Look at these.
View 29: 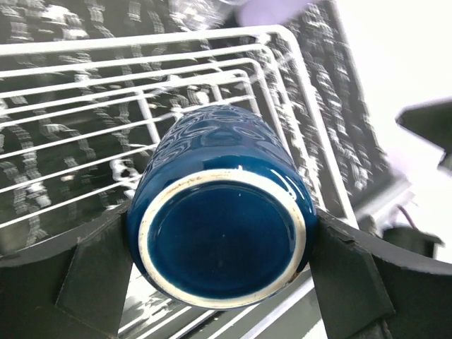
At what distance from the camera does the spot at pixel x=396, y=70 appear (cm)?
Approx. 63.7 cm.
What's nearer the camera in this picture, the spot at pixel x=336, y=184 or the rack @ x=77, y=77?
The rack @ x=77, y=77.
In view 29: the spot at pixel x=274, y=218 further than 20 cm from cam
No.
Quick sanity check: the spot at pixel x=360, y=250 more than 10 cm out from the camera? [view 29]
No.
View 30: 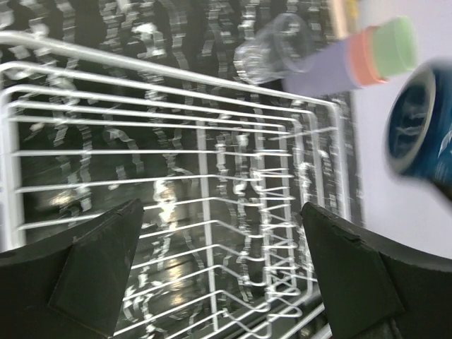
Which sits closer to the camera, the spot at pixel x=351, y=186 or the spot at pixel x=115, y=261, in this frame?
The spot at pixel x=115, y=261.
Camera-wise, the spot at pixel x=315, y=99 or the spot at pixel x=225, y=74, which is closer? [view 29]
The spot at pixel x=225, y=74.
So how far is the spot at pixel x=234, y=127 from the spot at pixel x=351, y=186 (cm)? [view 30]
Approx. 40.3 cm.
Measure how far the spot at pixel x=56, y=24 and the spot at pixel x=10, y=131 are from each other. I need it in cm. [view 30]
Approx. 11.6 cm.
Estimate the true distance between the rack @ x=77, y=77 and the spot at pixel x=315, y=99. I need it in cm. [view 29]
Approx. 41.8 cm.
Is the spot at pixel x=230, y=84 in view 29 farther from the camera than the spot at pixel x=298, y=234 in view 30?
No.
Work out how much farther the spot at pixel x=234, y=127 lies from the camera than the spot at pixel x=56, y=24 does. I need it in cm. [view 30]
Approx. 15.2 cm.
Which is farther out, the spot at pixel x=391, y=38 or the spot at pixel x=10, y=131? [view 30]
The spot at pixel x=391, y=38.
